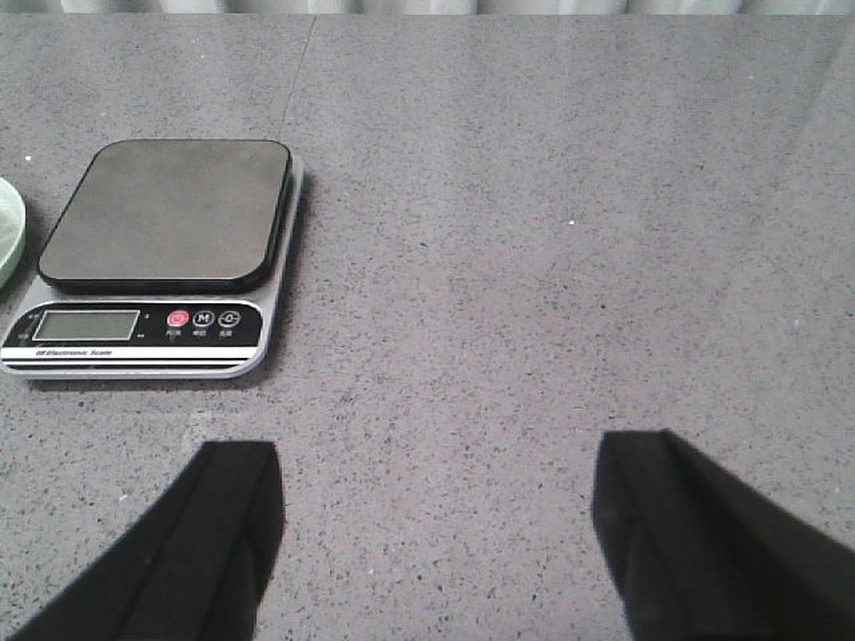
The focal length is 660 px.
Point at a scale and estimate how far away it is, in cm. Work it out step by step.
Position in the image: (164, 257)
Edges: (39, 259), (286, 259)
Span in pixels = 286 - 39 = 247 px
Physical span ≈ 14.2 cm
Depth = focal length · physical span / span in pixels = 660 · 14.2 / 247 = 37.9 cm
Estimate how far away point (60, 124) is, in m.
0.556
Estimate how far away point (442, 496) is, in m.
0.327
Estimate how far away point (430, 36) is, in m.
0.663
